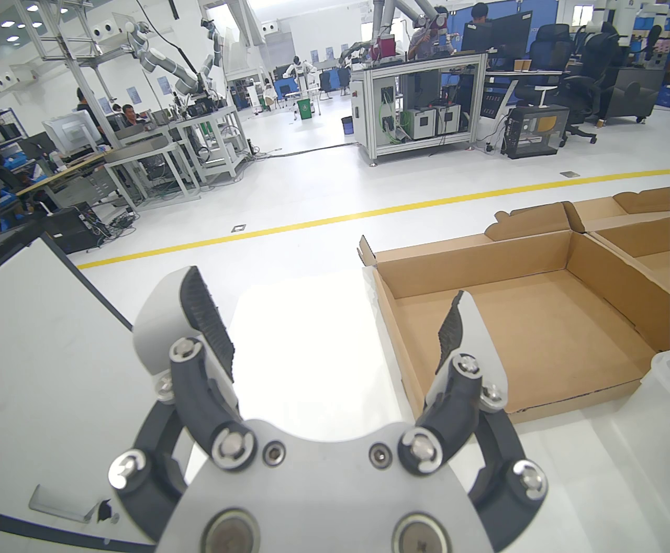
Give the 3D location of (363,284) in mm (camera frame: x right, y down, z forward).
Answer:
(65, 7, 448)

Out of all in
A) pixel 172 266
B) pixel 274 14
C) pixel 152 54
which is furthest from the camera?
pixel 274 14

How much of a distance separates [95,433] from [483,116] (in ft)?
12.591

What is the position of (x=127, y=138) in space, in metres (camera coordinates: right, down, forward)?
(-2.663, -1.891, 3.166)

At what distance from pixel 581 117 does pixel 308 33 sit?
5421 mm

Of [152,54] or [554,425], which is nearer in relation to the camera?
[554,425]

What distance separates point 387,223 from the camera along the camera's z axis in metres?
1.943

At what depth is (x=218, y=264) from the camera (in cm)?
193.2

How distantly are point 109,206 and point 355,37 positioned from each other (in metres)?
5.717

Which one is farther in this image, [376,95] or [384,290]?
[376,95]

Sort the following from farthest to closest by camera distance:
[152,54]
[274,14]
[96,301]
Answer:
[274,14] → [152,54] → [96,301]

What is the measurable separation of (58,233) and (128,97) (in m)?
3.145

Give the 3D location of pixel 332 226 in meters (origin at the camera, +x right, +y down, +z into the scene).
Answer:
(0.042, -0.437, 2.049)

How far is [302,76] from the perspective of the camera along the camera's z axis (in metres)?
5.706

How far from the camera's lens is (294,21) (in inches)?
196.16

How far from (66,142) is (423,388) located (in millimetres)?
4507

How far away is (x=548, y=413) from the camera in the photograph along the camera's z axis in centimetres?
23.3

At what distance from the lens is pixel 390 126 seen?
278.7cm

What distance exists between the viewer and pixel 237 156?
3.760m

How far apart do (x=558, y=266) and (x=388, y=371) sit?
332 mm

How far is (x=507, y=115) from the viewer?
2.404m

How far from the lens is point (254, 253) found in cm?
195.4
